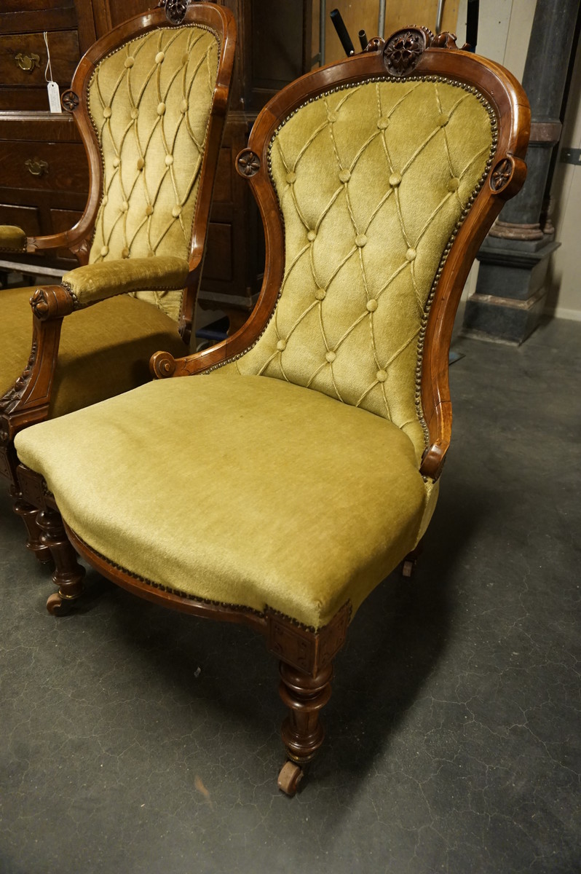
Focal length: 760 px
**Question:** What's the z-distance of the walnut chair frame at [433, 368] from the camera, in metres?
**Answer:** About 1.087 m

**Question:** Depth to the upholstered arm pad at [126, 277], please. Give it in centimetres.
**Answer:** About 123.2 cm

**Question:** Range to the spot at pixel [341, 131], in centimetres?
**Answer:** About 113.0 cm

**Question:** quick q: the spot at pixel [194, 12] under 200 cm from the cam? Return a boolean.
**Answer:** True

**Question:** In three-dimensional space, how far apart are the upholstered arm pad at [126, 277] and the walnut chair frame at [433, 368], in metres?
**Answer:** About 0.520 m

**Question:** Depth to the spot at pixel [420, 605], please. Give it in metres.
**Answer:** About 1.292 m

